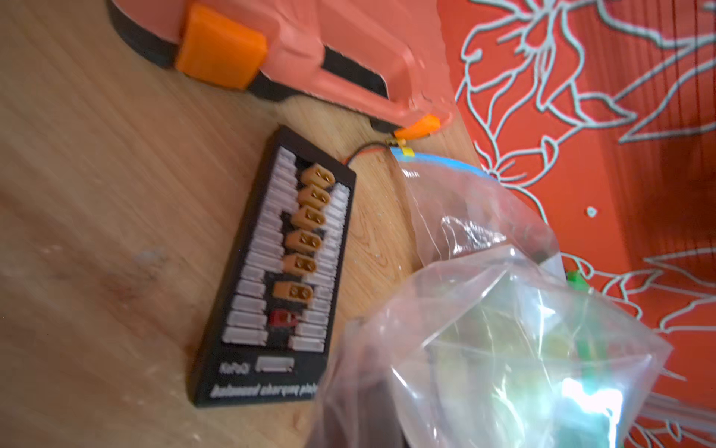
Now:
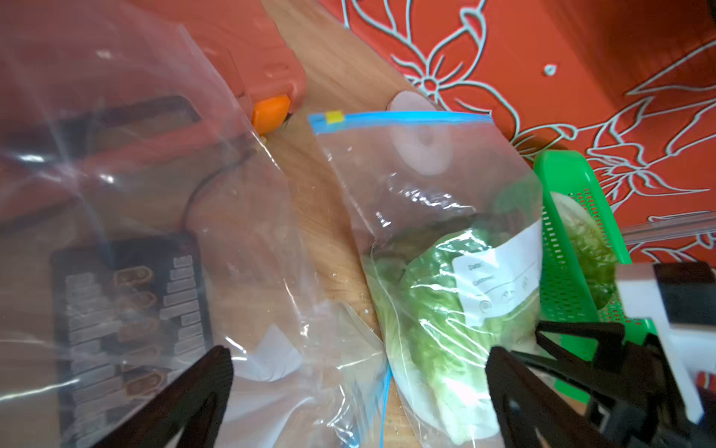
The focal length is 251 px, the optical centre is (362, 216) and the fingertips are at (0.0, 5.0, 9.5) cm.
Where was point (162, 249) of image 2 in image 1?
[337, 172]
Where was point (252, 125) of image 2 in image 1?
[410, 126]
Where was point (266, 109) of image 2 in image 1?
[427, 121]
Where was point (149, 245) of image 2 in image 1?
[331, 162]
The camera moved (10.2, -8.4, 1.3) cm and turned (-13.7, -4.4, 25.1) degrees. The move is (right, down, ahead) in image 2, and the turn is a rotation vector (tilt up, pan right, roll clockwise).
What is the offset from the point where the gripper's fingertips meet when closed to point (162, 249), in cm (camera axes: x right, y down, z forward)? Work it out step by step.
Same point in image 1: (337, 172)
Lens distortion: small
With the camera's turn undone = (337, 172) rotated by (13.7, 4.4, -25.1) degrees = (324, 121)
Parallax in x = 324 − 162 = 162 px
Pixels from centre = 324 − 362 = -38 px
Depth = (focal length × move right − pixels from centre × move ahead) / parallax = (251 × 10.2 − (-38) × 1.3) / 162 = (2560.2 − (-49.4)) / 162 = 2609.6 / 162 = 16.1 cm
Right of the camera = (x − centre x) × depth / focal length = (162 − 362) × 16.1 / 251 = -12.8 cm
Down from the camera = (y − centre y) × depth / focal length = (249 − 216) × 16.1 / 251 = 2.1 cm
From the fingertips = (right, down, depth) − fingertips = (-12.8, 2.1, 16.1) − (0.0, 5.0, 9.5) = (-12.8, -2.9, 6.6) cm
If I closed now, would that point be between the fingertips? no
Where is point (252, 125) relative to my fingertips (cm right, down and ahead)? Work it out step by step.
Same point in image 1: (410, 126)
Lens distortion: small
With the camera's turn undone = (410, 126) rotated by (13.7, 4.4, -25.1) degrees = (374, 31)
Parallax in x = 374 − 252 = 122 px
Pixels from centre = 374 − 362 = 12 px
Depth = (focal length × move right − pixels from centre × move ahead) / parallax = (251 × 10.2 − 12 × 1.3) / 122 = (2560.2 − 15.6) / 122 = 2544.6 / 122 = 20.9 cm
Right of the camera ≈ -9.1 cm
Down from the camera ≈ -7.1 cm
From the fingertips = (right, down, depth) − fingertips = (-9.1, -7.1, 20.9) − (0.0, 5.0, 9.5) = (-9.1, -12.1, 11.4) cm
If I closed now, would that point be between the fingertips? no
